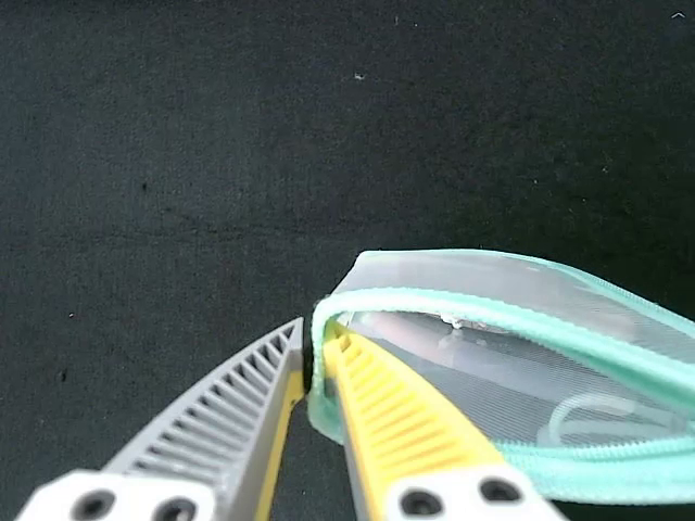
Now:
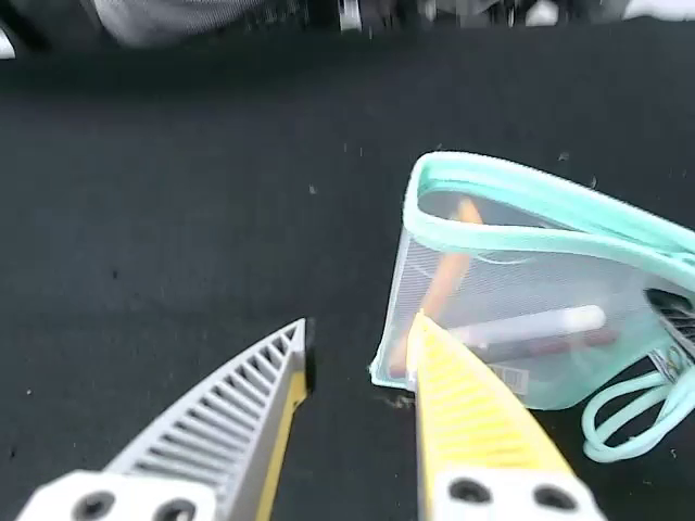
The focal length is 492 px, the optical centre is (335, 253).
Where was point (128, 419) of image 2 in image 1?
[175, 341]
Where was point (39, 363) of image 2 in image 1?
[77, 283]
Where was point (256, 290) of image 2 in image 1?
[299, 198]
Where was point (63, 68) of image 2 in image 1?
out of view
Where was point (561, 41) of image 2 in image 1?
out of view
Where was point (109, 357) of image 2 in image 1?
[147, 277]
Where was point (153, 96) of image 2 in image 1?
out of view
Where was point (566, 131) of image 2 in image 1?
out of view
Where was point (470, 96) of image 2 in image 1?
out of view
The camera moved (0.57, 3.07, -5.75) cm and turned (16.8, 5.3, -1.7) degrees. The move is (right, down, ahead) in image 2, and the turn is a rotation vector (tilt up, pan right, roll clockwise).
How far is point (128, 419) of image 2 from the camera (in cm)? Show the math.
In image 1: (175, 341)
Lens distortion: small
With the camera's turn undone = (175, 341) rotated by (-16.8, -5.3, 1.7) degrees = (97, 503)
Parallax in y = 503 - 419 = 84 px
Pixels from centre = 503 - 253 = 250 px
Depth = (focal length * move down - pixels from centre * move ahead) / parallax = (492 * 3.07 - 250 * (-5.75)) / 84 = (1510.44 - (-1437.5)) / 84 = 2947.94 / 84 = 35.1 cm
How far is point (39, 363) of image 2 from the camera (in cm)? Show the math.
In image 1: (77, 283)
Lens distortion: small
With the camera's turn undone = (77, 283) rotated by (-16.8, -5.3, 1.7) degrees = (-7, 432)
Parallax in y = 432 - 363 = 69 px
Pixels from centre = 432 - 253 = 179 px
Depth = (focal length * move down - pixels from centre * move ahead) / parallax = (492 * 3.07 - 179 * (-5.75)) / 69 = (1510.44 - (-1029.25)) / 69 = 2539.69 / 69 = 36.8 cm
